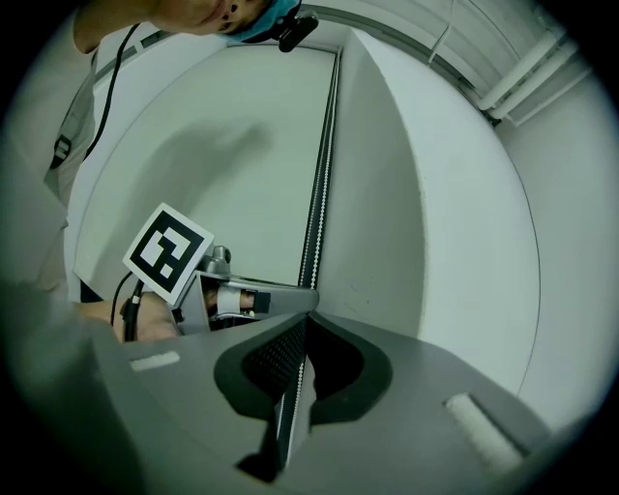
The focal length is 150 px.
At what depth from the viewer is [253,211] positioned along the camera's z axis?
0.248 m

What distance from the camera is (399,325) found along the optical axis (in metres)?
0.069

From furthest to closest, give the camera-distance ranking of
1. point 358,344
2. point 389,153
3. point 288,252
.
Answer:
point 288,252 > point 389,153 > point 358,344

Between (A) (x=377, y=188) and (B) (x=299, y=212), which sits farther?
(B) (x=299, y=212)

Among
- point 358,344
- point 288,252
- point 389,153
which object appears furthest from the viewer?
point 288,252

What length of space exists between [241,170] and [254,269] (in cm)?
19.5

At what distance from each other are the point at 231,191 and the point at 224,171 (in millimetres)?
53

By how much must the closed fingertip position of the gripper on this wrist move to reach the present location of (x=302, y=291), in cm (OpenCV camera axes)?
(-0.3, -0.2, 4.5)

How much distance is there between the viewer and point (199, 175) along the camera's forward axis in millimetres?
237

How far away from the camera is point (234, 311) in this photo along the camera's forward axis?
12.2 centimetres

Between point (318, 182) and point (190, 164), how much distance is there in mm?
281

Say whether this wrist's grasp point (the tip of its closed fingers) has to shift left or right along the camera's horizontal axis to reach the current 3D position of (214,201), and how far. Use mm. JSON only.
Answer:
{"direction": "left", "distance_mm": 172}

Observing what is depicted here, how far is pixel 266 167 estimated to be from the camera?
0.882 feet

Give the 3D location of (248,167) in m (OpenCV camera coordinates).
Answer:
(-0.127, -0.152, 0.261)

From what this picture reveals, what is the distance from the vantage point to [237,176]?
253 mm

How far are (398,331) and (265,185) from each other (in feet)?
0.941

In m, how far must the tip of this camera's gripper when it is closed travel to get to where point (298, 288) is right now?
0.053

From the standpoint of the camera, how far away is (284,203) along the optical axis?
26.2 cm

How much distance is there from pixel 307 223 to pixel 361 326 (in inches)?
8.10

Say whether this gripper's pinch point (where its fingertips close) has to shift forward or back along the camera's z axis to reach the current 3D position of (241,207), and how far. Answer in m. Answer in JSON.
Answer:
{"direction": "forward", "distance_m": 0.138}

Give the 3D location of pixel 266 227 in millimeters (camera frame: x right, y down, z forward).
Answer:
(-78, -27, 247)

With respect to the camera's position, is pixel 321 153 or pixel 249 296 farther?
pixel 321 153

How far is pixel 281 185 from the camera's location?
26.8cm

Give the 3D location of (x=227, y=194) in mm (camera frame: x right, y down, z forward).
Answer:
(-156, -90, 243)

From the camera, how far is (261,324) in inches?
3.32

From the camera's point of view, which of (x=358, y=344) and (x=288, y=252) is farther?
(x=288, y=252)

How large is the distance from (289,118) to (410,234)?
16.38 inches
